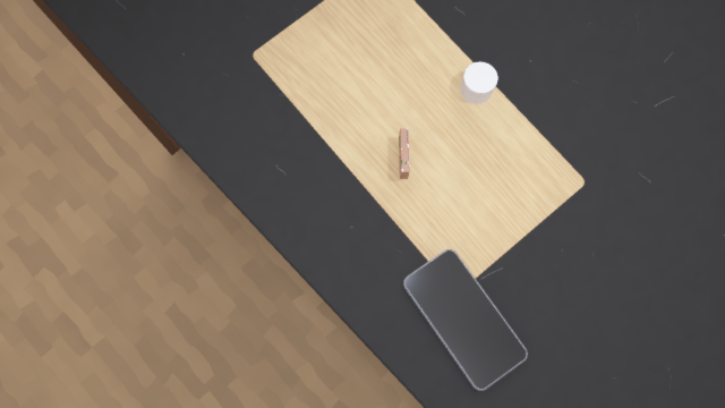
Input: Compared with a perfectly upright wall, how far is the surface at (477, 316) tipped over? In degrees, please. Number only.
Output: 90
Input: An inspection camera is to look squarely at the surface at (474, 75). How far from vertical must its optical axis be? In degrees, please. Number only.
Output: 0
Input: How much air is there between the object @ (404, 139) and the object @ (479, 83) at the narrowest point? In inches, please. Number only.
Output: 3.6
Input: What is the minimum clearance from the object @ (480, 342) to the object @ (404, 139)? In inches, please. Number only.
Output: 3.9
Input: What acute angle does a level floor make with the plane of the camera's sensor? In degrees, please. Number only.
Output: 14
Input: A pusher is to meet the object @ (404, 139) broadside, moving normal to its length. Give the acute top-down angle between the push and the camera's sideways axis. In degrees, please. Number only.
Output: 0
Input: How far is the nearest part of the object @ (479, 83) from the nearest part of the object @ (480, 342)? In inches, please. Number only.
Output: 7.6
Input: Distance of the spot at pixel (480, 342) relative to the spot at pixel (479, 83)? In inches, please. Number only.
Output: 12.4
